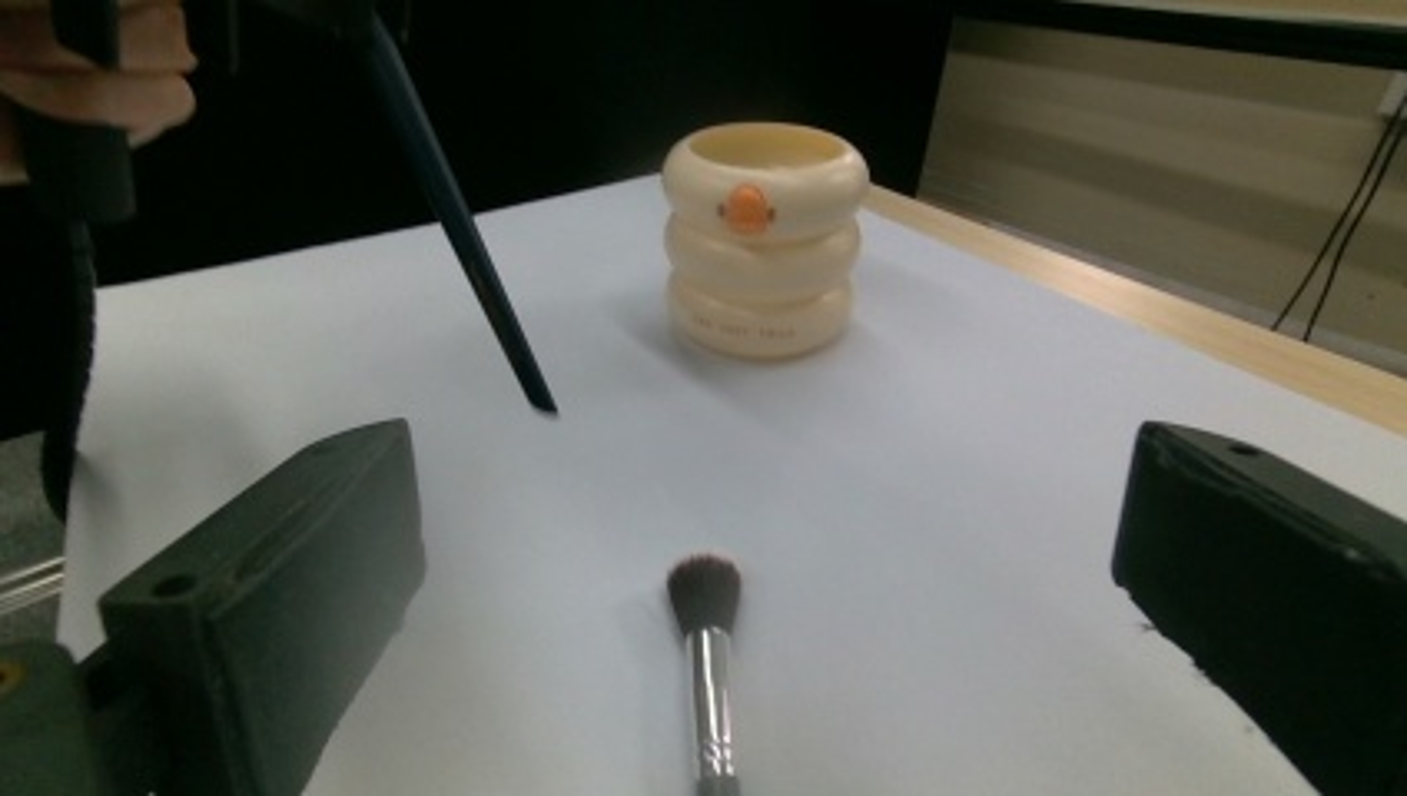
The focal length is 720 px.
In reality, the cup located at (764,180) is 9.8 cm wide.
Depth comparison of the makeup brush located at (705,582) and the cup located at (764,180): the farther is the cup.
